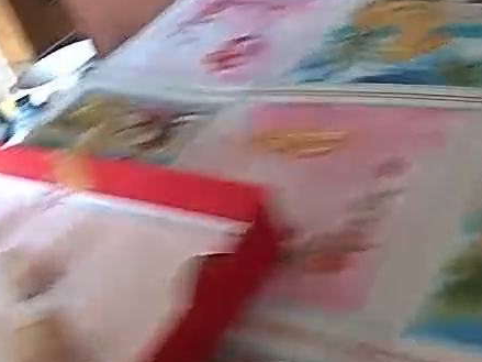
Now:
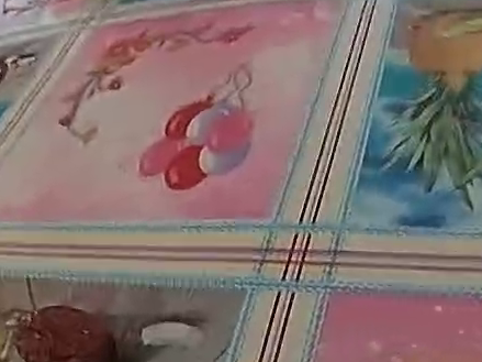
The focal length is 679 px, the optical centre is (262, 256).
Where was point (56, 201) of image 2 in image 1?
out of view
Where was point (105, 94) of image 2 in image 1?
out of view
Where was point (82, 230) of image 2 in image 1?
out of view
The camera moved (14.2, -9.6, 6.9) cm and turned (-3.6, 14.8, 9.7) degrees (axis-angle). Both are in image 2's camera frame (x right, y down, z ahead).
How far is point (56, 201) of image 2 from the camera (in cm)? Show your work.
Match in image 1: out of view, so can't triangulate
Depth by eye ≈ 22.5 cm
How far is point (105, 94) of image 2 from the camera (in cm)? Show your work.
Match in image 1: out of view, so can't triangulate
Depth by eye ≈ 26.3 cm
